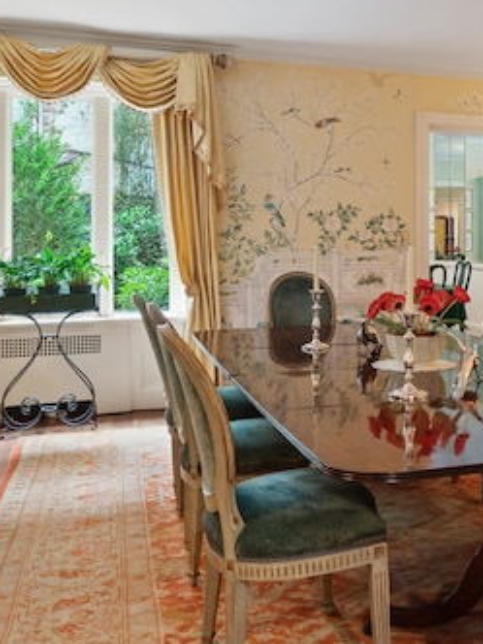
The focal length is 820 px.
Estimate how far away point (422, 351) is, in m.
2.807
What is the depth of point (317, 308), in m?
3.340
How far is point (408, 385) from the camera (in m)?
2.288
